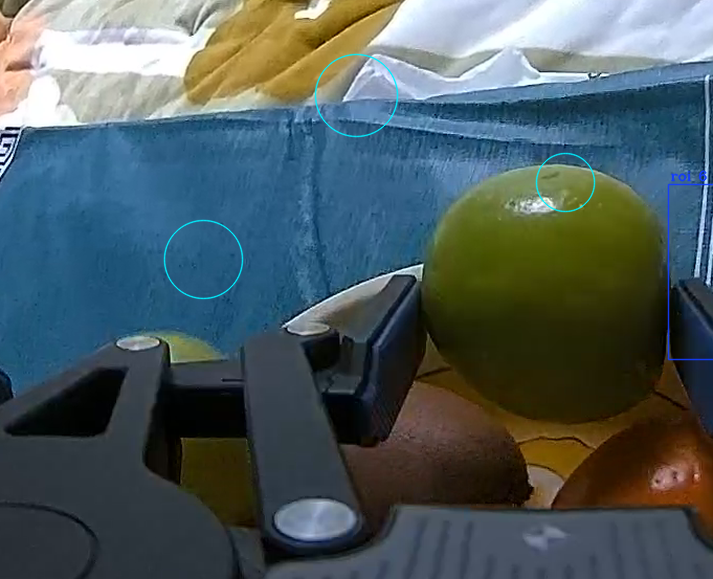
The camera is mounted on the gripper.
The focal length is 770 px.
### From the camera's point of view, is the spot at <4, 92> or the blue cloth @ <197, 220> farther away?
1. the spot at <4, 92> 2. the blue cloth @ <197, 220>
1.

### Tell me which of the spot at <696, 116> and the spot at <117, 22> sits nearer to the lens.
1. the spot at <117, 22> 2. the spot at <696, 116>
2.

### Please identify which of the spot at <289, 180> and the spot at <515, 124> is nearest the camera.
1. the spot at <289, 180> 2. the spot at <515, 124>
2.

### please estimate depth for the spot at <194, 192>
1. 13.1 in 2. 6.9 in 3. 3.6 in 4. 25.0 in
1.

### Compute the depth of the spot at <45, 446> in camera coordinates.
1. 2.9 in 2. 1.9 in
1.

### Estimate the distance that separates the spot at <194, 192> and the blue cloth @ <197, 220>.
0.6 in.

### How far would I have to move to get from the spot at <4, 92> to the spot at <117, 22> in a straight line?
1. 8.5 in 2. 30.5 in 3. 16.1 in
1.

